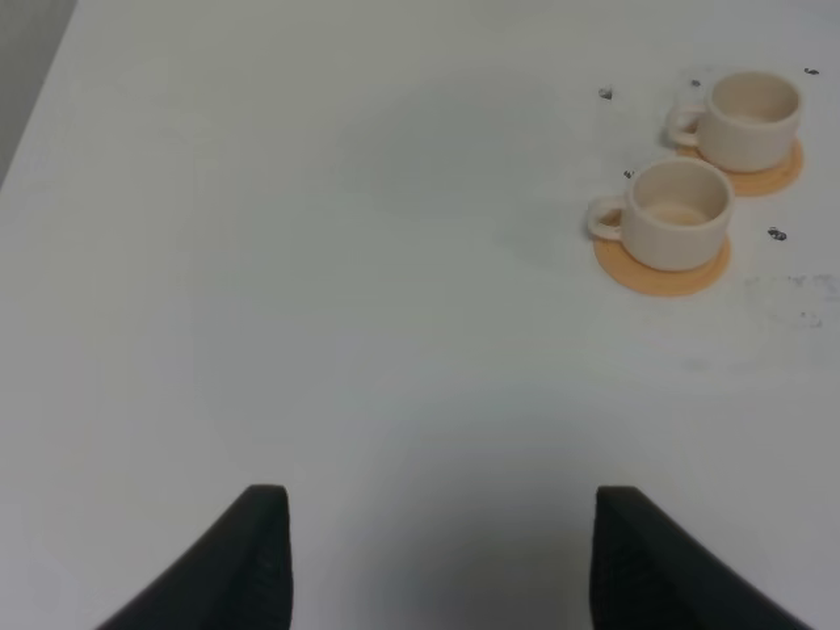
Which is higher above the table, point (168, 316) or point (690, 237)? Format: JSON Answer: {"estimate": "point (690, 237)"}
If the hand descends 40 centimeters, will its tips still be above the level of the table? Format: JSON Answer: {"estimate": false}
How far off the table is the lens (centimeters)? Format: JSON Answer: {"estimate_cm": 32.8}
